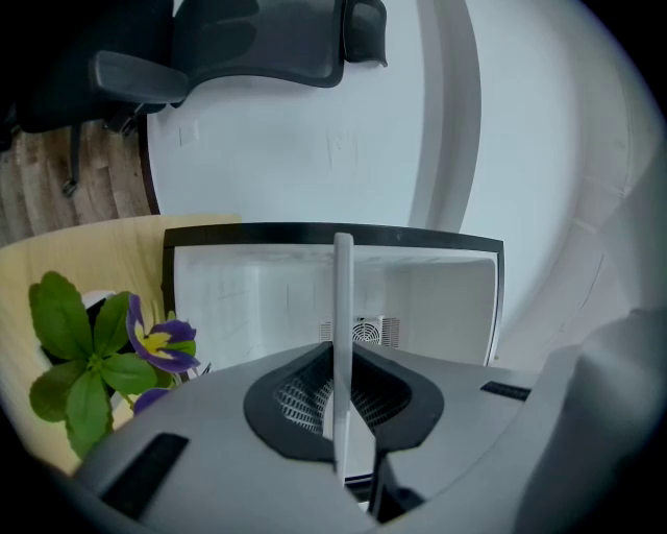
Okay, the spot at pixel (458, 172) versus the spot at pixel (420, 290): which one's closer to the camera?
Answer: the spot at pixel (420, 290)
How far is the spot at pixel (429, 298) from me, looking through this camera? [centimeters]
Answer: ~30.0 centimeters
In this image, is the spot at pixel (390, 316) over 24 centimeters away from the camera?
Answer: yes
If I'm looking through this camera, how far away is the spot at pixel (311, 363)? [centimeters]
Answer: ~7.8 centimeters
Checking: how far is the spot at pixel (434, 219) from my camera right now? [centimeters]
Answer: ~63.2 centimeters
